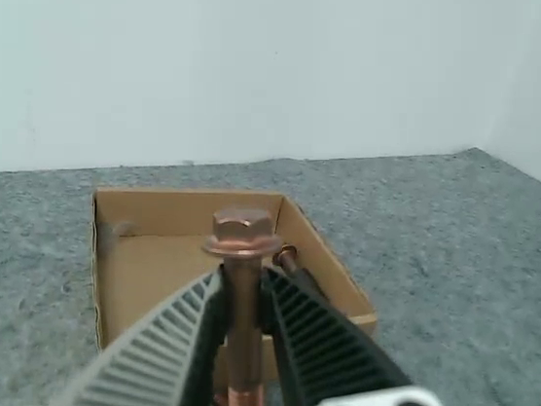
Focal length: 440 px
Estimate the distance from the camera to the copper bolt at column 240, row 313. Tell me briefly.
Maybe 12.5 centimeters.
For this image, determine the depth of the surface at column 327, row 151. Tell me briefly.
74.9 centimeters.
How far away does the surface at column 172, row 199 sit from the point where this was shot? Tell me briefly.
About 45.3 centimeters.
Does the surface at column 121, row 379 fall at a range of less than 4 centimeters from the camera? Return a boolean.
False
